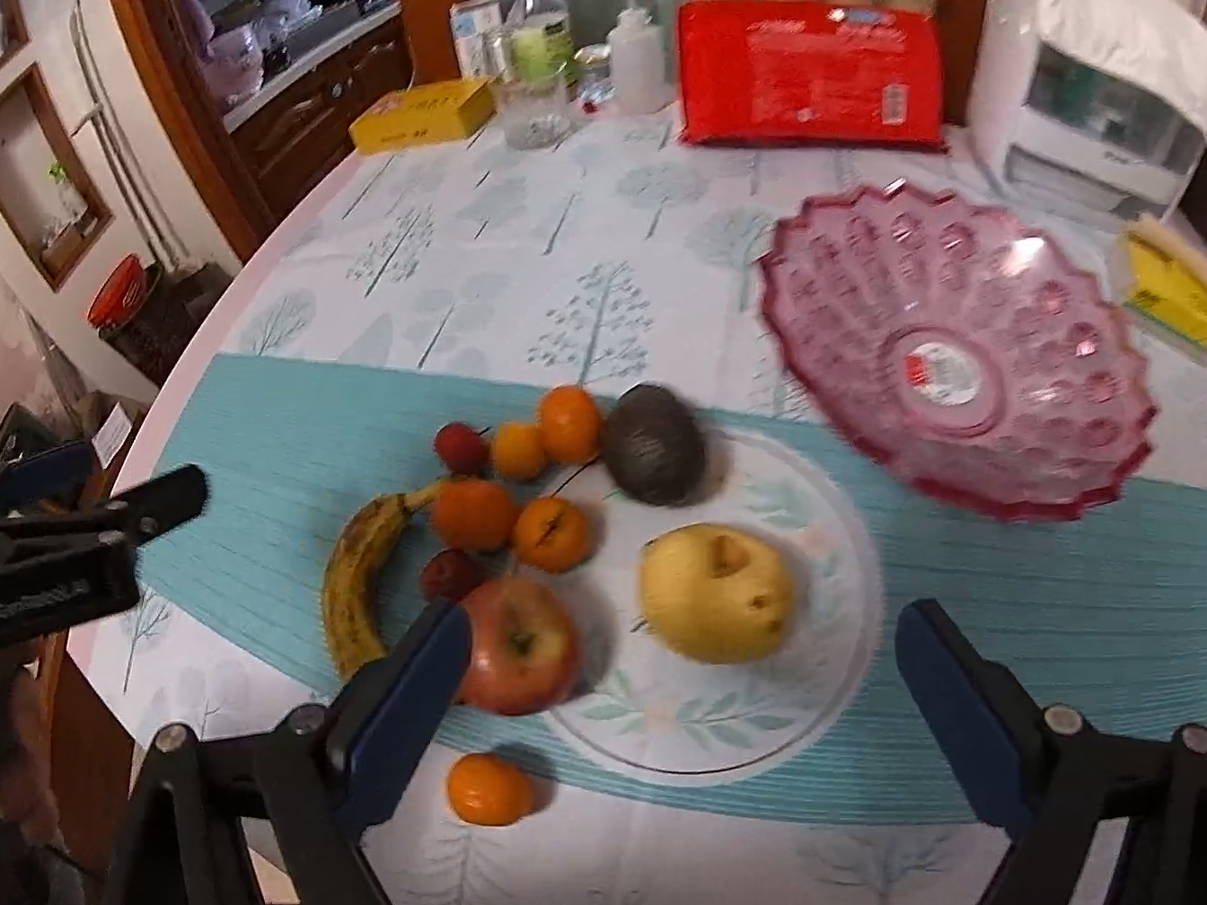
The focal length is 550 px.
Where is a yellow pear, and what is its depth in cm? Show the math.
Location: (718, 593)
Edges: (638, 591), (795, 596)
Size in the image = sqrt((795 - 638)^2 + (596 - 591)^2) = 157 px
Actual size ≈ 6.9 cm
Distance from the camera = focal length * actual size / size in the image = 550 * 6.9 / 157 = 24.2 cm
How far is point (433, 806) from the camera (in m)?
0.22
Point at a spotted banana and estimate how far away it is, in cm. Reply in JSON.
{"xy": [358, 575], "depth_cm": 26.0}
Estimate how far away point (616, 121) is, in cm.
54.7
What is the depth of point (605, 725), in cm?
24.6
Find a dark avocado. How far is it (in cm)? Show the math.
Location: (652, 445)
Edges: (637, 500), (673, 391)
Size in the image = sqrt((673 - 637)^2 + (500 - 391)^2) = 115 px
Actual size ≈ 6.0 cm
Distance from the camera = focal length * actual size / size in the image = 550 * 6.0 / 115 = 28.7 cm
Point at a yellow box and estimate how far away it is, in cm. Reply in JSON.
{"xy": [421, 115], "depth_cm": 52.2}
